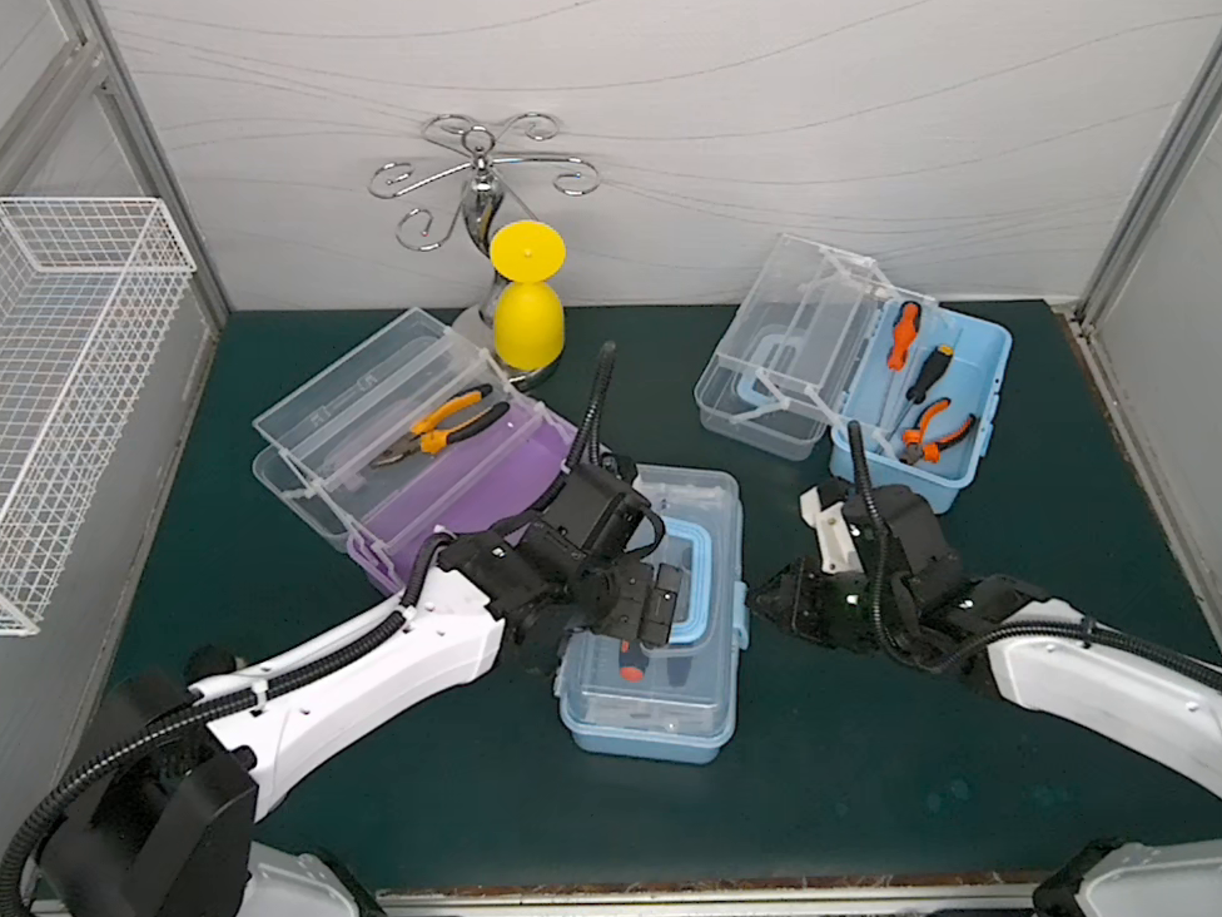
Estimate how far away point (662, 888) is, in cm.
79.5
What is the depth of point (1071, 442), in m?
1.11
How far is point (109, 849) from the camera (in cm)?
43.7
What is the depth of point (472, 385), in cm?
102.7
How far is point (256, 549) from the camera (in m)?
1.00
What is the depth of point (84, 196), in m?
0.96
